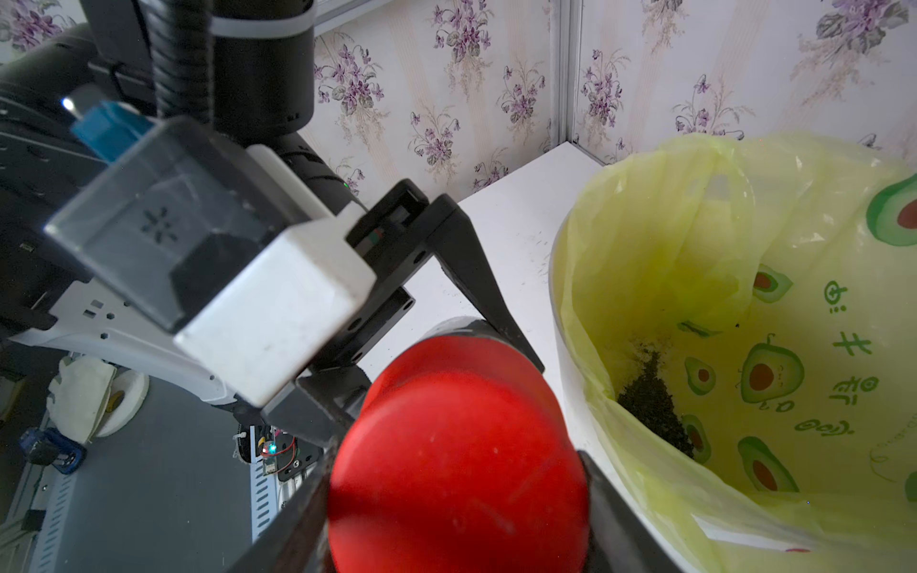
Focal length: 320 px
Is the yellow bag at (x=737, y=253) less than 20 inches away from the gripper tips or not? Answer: Yes
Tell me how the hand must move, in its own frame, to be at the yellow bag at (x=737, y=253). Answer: Right 9.9 inches, down 0.8 inches, forward 8.6 inches
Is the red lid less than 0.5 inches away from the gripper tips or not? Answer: No
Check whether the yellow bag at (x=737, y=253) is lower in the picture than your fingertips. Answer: No
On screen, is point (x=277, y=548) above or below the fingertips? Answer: Below
